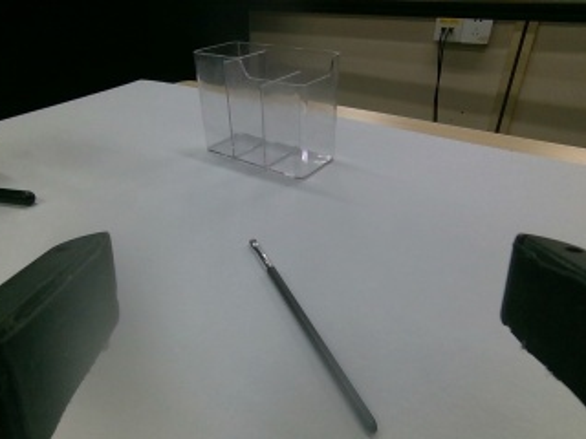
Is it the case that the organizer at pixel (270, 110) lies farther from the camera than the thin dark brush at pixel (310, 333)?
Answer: Yep
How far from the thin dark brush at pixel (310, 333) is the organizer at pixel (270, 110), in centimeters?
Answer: Approx. 20.3 cm
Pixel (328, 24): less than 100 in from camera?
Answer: Yep
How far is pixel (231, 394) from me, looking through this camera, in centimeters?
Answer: Approx. 18.3 cm
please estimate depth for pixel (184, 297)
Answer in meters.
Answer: Approx. 0.236 m
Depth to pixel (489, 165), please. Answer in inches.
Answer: Approx. 14.9 in
